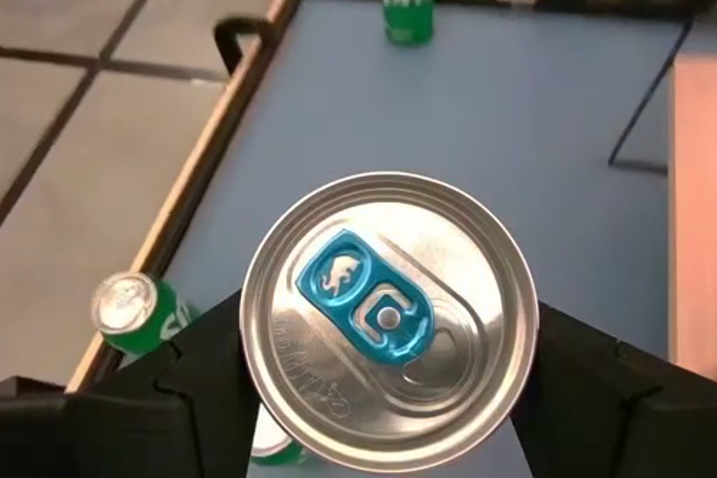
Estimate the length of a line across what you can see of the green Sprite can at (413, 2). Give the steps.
Actual span ~ 5.9 cm
Edge pixels: (383, 2), (432, 2)
Span in pixels = 432 - 383 = 49 px
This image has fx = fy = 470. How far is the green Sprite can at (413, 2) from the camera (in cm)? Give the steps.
Distance from the camera = focal length * actual span / span in pixels = 470 * 5.9 / 49 = 56.6 cm
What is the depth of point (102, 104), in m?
1.90
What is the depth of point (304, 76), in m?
0.62
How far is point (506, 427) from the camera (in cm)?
41.6
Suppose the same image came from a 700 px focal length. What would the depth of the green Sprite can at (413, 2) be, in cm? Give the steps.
Distance from the camera = focal length * actual span / span in pixels = 700 * 5.9 / 49 = 84.3 cm
